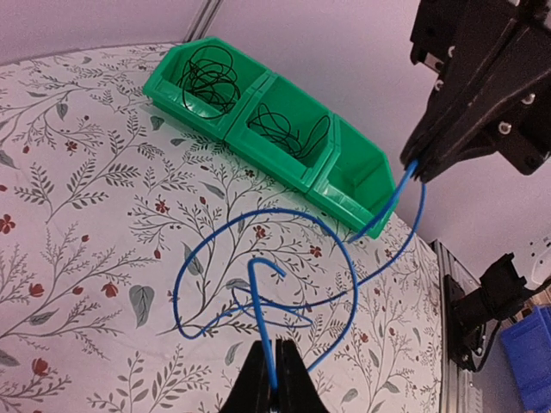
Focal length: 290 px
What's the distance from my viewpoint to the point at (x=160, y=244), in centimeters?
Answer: 23.4 cm
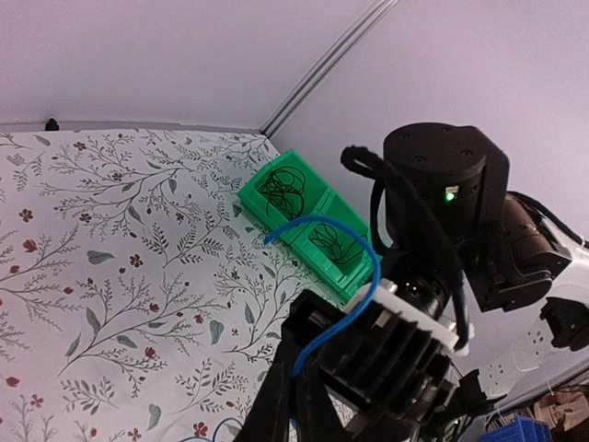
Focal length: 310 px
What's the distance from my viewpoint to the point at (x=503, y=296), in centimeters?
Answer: 17.3 cm
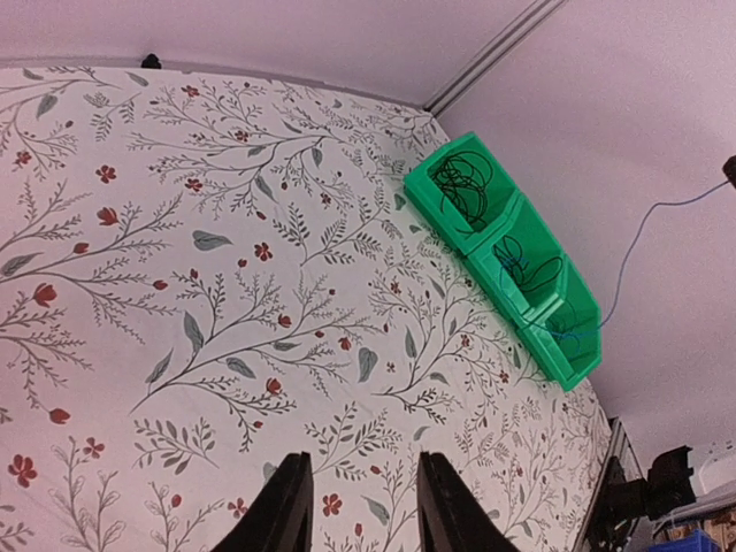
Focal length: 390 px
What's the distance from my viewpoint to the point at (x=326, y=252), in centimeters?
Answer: 35.4 cm
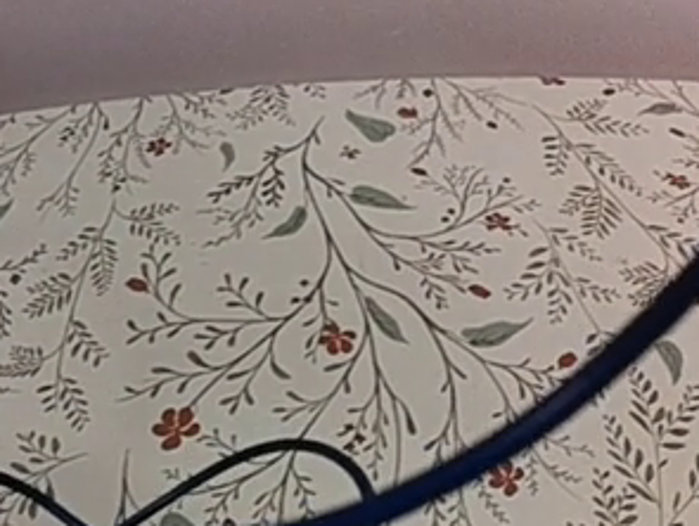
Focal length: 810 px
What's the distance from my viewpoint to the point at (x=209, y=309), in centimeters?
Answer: 34.2 cm
